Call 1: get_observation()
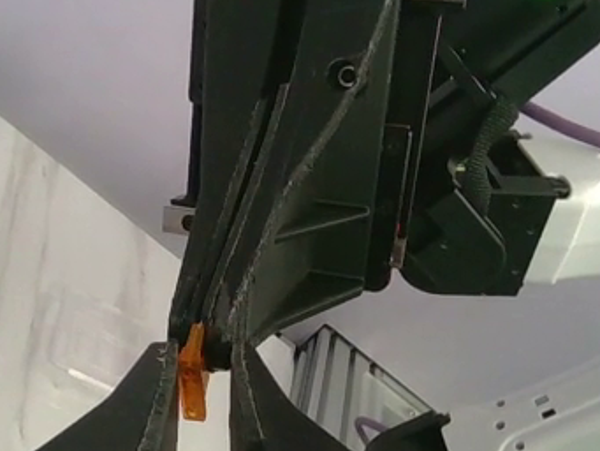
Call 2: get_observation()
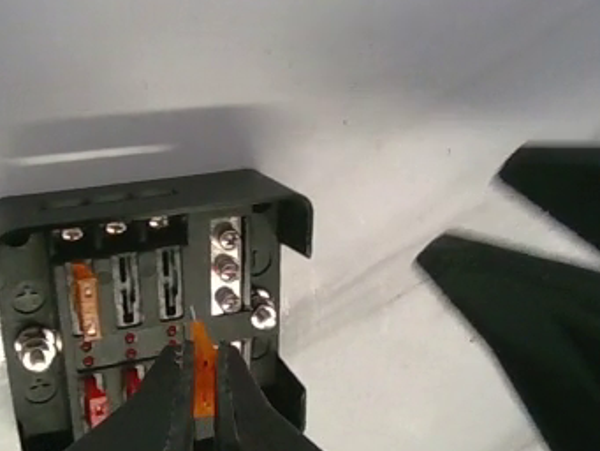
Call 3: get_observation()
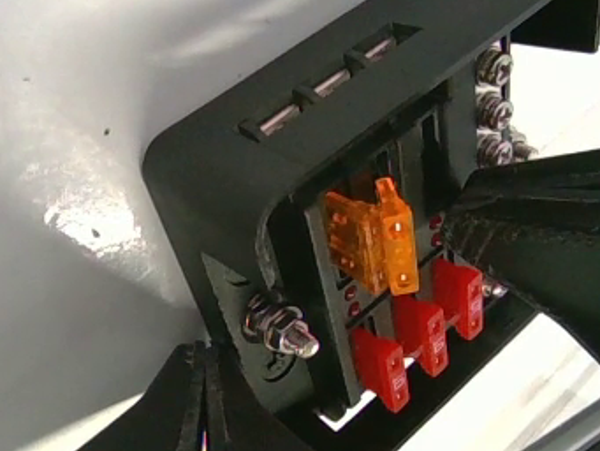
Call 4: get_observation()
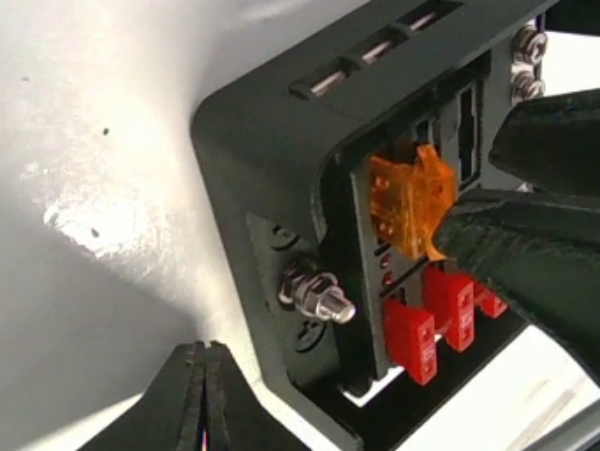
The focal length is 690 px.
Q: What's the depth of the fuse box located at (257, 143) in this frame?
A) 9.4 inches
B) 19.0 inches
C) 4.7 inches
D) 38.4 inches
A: C
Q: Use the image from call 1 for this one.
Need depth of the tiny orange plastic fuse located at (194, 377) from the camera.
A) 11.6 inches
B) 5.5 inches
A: B
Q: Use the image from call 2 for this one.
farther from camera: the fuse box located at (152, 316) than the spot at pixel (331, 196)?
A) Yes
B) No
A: B
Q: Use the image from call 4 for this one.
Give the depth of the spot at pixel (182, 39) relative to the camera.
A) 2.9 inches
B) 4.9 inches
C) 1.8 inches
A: B
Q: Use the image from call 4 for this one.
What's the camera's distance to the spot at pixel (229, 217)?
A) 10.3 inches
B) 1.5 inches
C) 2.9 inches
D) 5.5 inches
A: D
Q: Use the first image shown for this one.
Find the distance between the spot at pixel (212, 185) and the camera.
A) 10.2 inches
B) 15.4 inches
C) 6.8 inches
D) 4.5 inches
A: C
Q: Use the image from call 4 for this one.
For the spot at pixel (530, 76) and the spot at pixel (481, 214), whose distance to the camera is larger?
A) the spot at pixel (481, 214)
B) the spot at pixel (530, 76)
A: B
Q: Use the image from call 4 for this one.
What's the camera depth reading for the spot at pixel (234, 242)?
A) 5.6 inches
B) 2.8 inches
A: A
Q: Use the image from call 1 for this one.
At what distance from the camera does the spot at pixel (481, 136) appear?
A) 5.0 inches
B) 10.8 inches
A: B
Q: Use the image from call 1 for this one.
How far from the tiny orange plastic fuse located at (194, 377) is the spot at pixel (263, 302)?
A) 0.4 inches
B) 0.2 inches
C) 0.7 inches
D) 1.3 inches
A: D
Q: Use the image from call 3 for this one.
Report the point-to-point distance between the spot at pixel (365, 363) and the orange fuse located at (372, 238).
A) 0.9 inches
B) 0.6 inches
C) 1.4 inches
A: C
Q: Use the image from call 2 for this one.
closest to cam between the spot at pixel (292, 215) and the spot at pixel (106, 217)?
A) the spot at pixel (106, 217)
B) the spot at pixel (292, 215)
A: A
